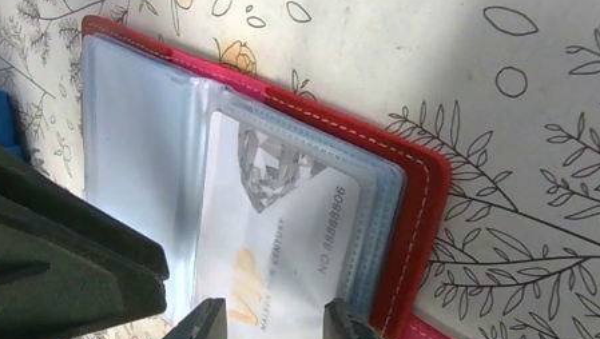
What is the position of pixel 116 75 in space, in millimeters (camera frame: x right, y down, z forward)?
(-64, -32, 203)

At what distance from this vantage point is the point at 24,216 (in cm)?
15.2

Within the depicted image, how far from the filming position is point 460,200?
127 mm

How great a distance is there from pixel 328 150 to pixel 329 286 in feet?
0.12

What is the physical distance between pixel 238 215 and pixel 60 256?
0.169ft

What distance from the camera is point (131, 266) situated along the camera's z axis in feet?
0.54

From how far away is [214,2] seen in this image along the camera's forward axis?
17.4 centimetres

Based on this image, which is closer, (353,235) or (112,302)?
(353,235)

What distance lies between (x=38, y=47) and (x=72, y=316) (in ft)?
0.50

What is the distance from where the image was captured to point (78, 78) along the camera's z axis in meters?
0.24

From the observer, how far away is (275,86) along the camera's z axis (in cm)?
16.1

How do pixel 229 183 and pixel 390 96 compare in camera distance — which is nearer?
pixel 390 96

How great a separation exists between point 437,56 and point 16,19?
230 millimetres

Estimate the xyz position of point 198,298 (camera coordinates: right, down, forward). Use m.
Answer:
(-0.035, 0.044, 0.194)

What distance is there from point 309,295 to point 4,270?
0.09 m

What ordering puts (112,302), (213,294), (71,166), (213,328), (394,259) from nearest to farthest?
(213,328) < (394,259) < (112,302) < (213,294) < (71,166)

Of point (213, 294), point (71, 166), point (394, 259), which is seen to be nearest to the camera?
point (394, 259)

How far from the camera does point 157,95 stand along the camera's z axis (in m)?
0.19

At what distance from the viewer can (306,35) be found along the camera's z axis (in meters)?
0.15

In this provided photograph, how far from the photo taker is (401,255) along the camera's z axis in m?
0.14

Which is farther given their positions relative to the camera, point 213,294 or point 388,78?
point 213,294

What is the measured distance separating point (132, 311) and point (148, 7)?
101 millimetres

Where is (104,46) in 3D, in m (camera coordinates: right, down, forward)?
(-0.068, -0.043, 0.205)
